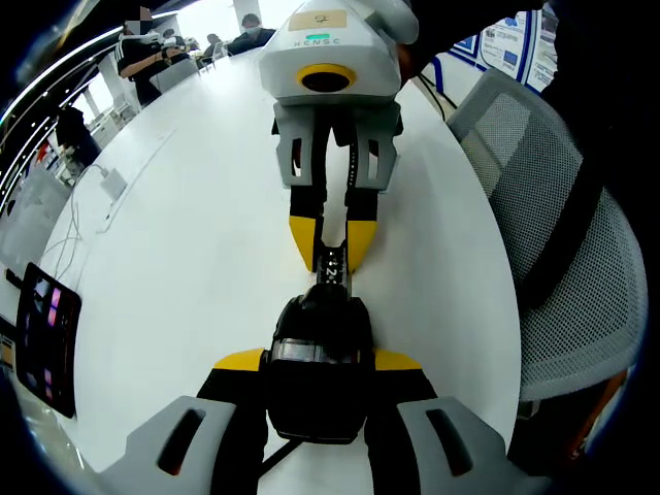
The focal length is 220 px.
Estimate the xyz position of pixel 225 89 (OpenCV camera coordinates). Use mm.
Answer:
(-309, -507, 492)

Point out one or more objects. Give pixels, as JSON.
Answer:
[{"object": "mesh office chair", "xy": [557, 237]}]

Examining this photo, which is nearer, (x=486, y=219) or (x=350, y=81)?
(x=350, y=81)

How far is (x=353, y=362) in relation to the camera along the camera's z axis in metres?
0.08

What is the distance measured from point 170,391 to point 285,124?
251mm

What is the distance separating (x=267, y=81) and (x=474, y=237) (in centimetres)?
23.8

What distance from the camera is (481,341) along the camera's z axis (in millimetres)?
150

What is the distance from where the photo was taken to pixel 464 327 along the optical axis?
0.519 feet

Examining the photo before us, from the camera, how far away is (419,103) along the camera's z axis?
34.8 cm

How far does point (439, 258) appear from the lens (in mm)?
191

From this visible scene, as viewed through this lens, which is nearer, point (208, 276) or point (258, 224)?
point (208, 276)

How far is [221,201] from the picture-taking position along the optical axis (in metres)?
0.24

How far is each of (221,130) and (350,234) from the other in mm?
350

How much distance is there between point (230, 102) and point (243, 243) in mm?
440

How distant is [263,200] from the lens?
232mm

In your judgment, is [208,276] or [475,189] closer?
[208,276]

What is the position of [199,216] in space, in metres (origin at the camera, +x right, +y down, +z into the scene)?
(-0.149, -0.042, 0.229)

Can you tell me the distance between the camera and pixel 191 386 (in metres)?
0.14
